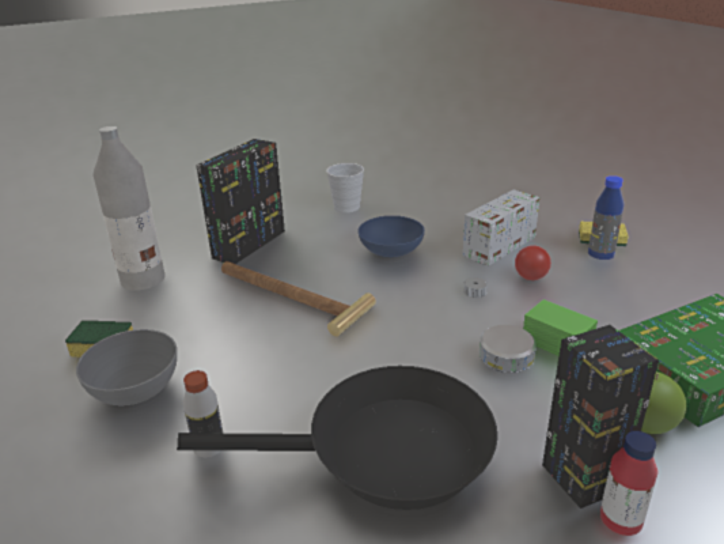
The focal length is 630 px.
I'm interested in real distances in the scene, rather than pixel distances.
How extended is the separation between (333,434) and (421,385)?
0.15 m

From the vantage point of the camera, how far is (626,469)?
0.69 meters

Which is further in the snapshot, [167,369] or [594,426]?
[167,369]

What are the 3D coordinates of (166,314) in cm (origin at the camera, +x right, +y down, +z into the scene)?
(-35.8, 7.8, 113.6)

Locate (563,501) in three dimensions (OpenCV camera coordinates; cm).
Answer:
(24.1, 27.4, 76.8)

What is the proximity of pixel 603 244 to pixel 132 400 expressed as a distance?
0.91 metres

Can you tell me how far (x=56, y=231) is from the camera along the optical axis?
145.0cm

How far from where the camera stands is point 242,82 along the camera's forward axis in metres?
2.67

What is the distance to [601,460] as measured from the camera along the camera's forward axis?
72.5 centimetres

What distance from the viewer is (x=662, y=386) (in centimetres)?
82.7

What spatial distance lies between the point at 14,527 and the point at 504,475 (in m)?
0.60

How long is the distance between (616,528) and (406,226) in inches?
29.92

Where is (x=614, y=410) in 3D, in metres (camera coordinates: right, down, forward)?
(0.271, 0.148, 0.689)

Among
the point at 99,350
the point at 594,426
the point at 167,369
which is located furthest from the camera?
the point at 99,350

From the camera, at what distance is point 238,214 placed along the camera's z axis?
1.26 metres

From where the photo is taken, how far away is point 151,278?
1213 millimetres

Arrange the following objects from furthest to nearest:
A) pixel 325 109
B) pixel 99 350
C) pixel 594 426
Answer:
pixel 325 109
pixel 99 350
pixel 594 426

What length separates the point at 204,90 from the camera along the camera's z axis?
2.57m

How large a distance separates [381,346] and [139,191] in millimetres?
524

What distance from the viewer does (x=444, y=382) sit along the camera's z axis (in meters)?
0.90

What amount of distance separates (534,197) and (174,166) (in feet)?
3.42

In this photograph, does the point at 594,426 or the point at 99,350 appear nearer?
the point at 594,426
